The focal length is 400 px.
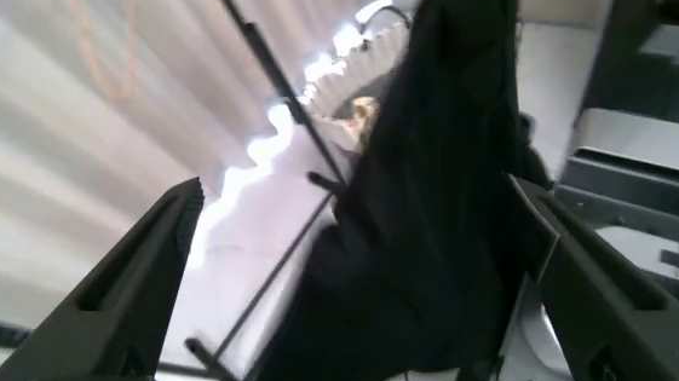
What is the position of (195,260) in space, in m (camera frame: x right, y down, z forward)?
(-0.541, 0.265, 1.442)

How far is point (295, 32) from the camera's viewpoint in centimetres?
154.1

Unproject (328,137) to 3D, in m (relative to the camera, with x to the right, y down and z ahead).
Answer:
(-0.030, -0.143, 1.067)

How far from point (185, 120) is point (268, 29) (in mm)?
447

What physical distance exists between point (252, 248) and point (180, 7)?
808mm

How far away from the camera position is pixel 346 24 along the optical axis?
173.4 centimetres

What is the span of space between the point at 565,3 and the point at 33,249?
1.886 meters

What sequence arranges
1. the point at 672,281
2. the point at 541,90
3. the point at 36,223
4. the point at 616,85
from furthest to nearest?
the point at 541,90 > the point at 36,223 > the point at 616,85 > the point at 672,281

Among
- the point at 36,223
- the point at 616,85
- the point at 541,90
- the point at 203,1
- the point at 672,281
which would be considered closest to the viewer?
the point at 672,281

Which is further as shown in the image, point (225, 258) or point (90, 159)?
point (225, 258)

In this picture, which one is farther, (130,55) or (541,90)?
(541,90)

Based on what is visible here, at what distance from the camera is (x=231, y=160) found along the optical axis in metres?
1.520

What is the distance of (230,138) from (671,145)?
131.5 cm

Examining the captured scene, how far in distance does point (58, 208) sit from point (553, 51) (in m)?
1.692

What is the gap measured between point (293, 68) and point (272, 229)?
26.51 inches

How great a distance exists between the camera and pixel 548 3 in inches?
56.52

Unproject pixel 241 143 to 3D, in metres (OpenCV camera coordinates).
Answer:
(-0.380, -0.181, 1.509)

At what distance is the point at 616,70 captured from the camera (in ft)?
1.321

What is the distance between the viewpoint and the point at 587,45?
139.6cm

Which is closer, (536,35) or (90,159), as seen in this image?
(90,159)

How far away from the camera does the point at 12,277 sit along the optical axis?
41.48 inches

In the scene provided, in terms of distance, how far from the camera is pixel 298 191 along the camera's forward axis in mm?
1465

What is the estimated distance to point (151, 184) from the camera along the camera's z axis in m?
1.313
